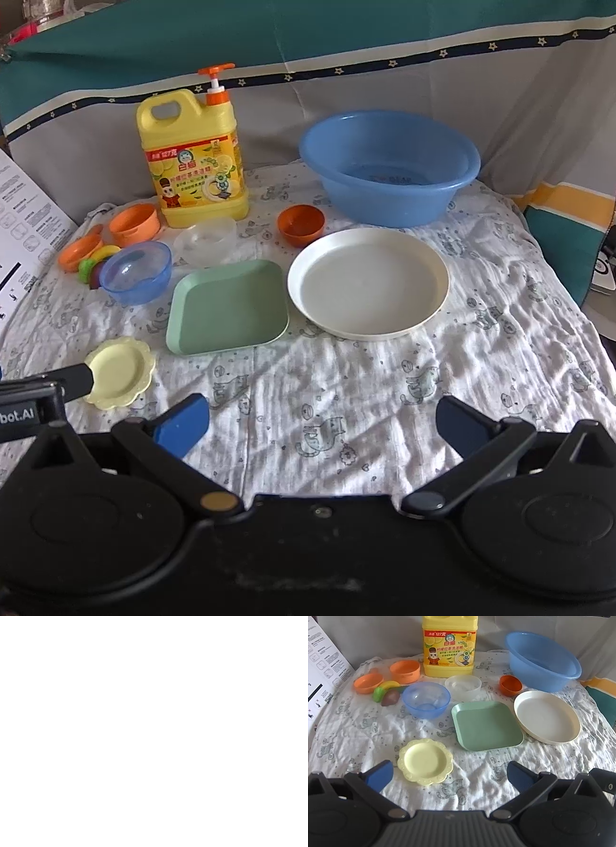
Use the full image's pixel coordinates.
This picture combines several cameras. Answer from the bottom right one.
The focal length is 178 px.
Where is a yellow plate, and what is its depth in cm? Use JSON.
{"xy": [425, 761], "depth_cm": 31.7}
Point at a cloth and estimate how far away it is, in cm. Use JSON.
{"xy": [356, 733], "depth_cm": 36.6}
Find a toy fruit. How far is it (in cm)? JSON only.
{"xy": [386, 693], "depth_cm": 42.7}
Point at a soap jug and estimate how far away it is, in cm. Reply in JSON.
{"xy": [450, 641], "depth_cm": 45.2}
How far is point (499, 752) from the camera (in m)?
0.338
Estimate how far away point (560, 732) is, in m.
0.375
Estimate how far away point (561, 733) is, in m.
0.372
